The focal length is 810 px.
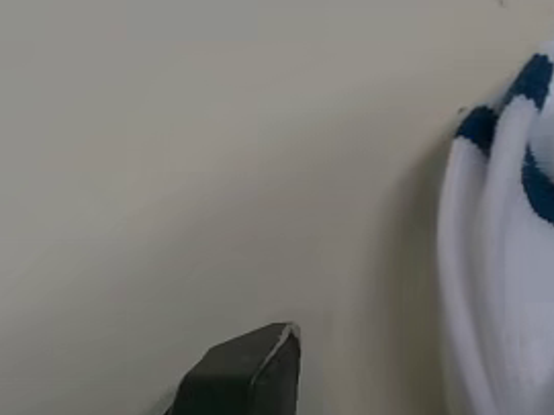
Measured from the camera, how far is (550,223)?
0.111 m

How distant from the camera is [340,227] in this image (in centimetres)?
12.3

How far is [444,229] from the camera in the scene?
0.105m

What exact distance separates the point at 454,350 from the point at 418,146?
4.5 centimetres

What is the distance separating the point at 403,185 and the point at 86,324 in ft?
0.174

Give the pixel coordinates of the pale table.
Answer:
(3,48)

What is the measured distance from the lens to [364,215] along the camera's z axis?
125 mm

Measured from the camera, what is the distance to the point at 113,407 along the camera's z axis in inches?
4.12

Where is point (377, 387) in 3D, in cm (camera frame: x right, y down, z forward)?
(1.4, 2.5, 10.9)

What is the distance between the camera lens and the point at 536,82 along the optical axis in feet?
0.386

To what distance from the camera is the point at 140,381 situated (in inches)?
4.21

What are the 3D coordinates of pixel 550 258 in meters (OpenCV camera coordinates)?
(0.038, 0.007, 0.108)

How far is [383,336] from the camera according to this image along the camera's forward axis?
0.373 ft

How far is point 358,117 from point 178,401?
0.072m
